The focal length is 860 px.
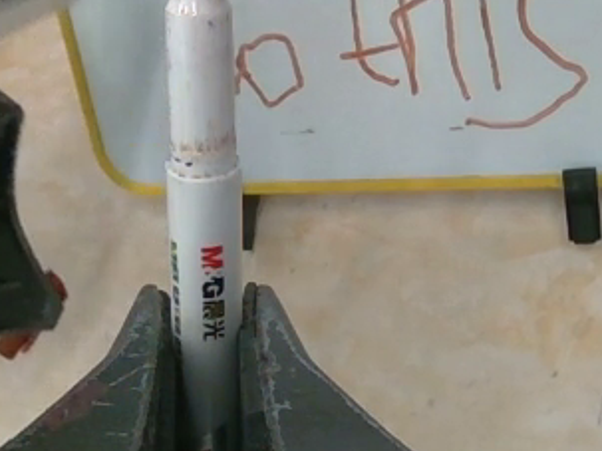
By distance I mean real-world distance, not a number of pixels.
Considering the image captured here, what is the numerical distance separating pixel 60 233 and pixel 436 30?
9.21 inches

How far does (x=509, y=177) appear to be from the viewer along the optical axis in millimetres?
366

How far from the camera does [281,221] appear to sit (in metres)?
0.42

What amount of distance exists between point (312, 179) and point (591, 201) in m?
0.12

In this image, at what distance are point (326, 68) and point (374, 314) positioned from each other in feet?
0.37

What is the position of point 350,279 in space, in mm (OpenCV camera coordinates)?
(22, 24, 401)

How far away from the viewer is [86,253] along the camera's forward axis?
0.45m

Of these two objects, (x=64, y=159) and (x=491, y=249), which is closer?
(x=491, y=249)

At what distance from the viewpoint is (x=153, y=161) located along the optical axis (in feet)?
1.34

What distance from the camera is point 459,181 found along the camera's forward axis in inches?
14.69

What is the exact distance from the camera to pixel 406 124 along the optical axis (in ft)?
1.20

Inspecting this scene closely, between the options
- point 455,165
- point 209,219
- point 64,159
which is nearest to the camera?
point 209,219

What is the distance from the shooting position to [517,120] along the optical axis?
1.161ft

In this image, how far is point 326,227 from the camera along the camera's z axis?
415 mm

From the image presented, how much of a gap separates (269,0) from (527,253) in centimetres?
15.6

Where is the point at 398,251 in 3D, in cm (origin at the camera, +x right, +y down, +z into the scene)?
(4.4, 1.1, 40.0)

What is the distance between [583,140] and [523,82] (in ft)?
0.11

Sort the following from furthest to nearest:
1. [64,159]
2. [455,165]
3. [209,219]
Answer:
1. [64,159]
2. [455,165]
3. [209,219]

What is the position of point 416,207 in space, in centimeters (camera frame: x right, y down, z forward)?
(5.3, -0.9, 40.6)

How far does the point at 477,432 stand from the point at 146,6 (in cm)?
22.7

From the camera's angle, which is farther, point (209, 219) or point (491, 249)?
point (491, 249)

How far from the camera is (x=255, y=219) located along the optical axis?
42.4 centimetres

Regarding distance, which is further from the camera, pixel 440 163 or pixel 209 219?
pixel 440 163
